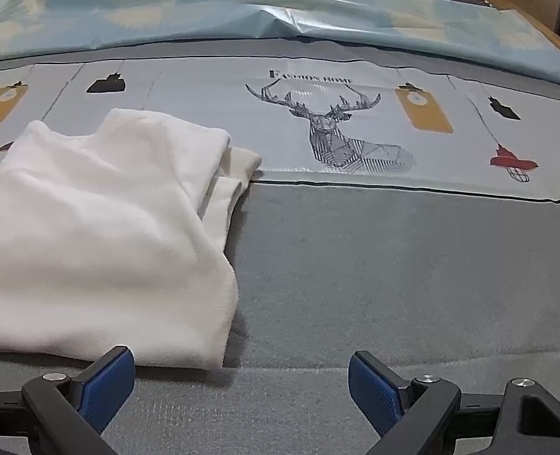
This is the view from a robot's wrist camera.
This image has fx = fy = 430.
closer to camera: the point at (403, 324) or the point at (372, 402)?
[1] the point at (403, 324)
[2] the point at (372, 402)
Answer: [2] the point at (372, 402)
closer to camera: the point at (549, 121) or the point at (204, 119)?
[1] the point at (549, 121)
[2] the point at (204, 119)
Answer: [2] the point at (204, 119)
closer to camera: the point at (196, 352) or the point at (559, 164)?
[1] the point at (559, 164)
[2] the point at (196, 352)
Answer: [2] the point at (196, 352)
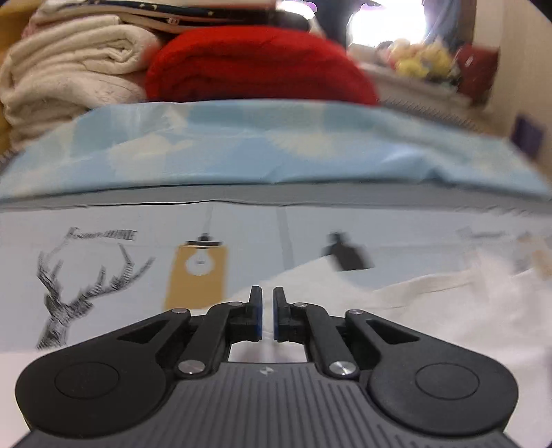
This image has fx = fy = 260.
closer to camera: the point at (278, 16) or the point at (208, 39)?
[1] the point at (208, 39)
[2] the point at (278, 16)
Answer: [1] the point at (208, 39)
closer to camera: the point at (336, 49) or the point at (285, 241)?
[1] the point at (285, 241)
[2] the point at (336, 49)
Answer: [1] the point at (285, 241)
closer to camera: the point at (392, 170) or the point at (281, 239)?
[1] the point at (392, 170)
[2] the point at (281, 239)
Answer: [2] the point at (281, 239)
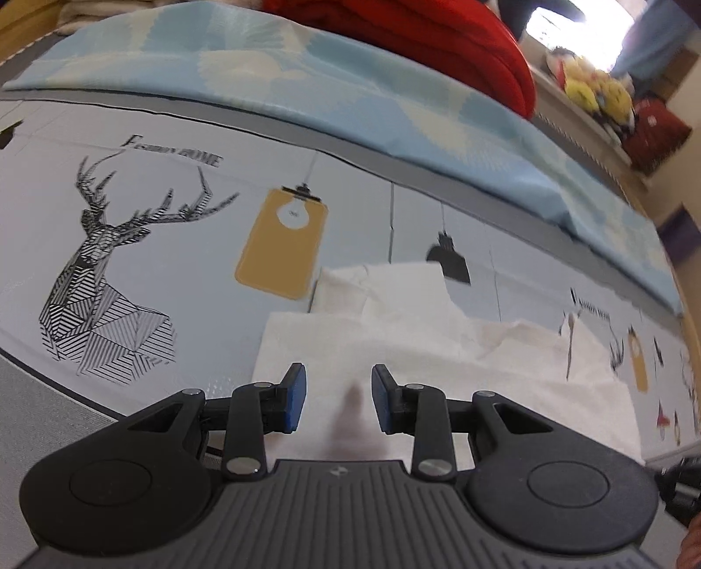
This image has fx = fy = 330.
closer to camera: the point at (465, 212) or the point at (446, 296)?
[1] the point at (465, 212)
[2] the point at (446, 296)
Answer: [2] the point at (446, 296)
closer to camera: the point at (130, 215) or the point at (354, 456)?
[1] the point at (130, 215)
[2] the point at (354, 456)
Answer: [2] the point at (354, 456)
